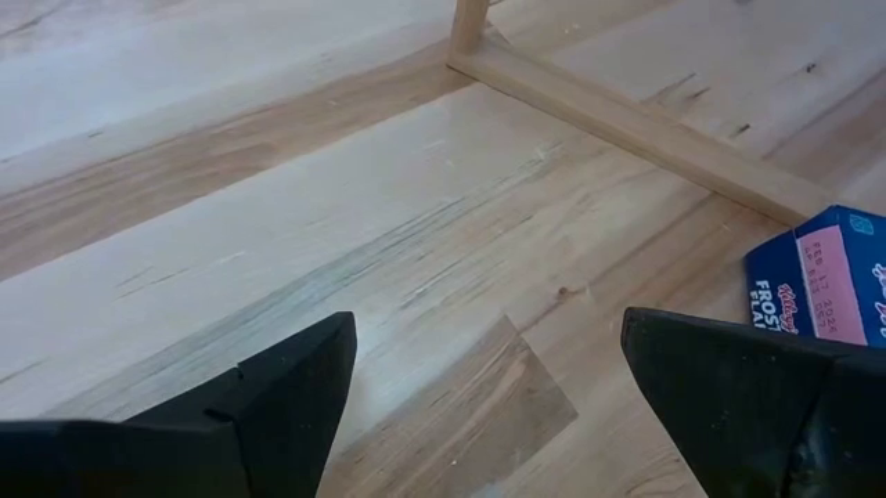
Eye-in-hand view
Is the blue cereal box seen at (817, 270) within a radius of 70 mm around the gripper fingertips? no
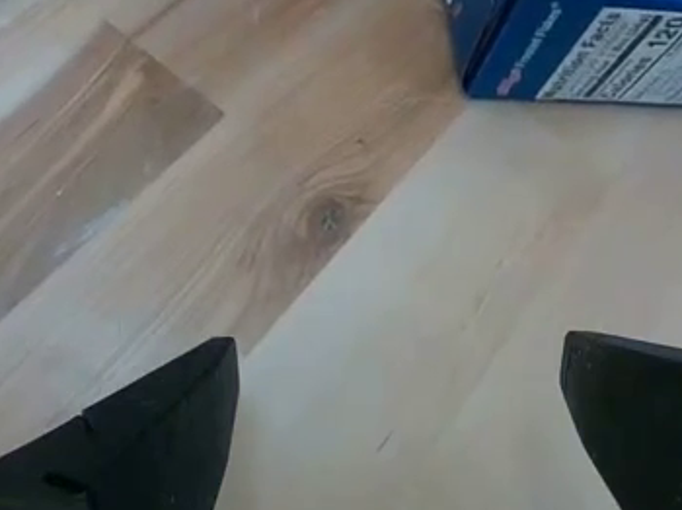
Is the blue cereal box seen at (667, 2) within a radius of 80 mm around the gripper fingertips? no
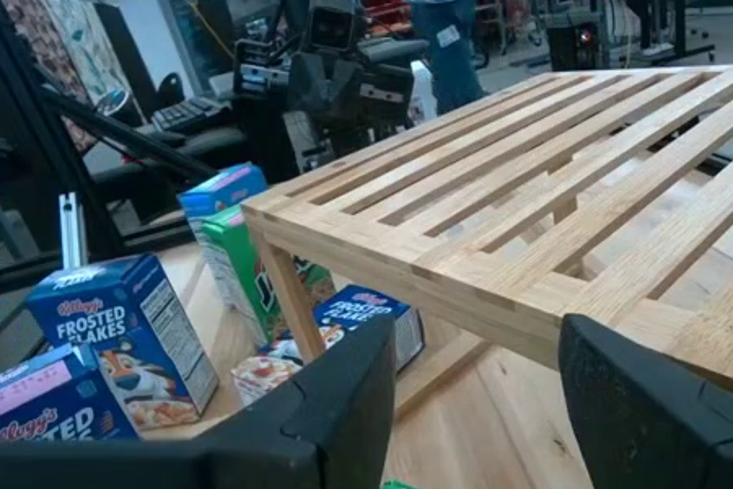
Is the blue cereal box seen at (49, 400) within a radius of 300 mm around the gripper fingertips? yes
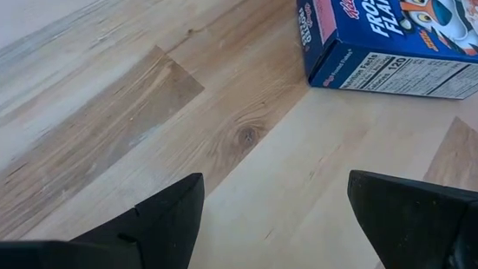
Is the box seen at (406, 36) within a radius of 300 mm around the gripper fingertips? yes
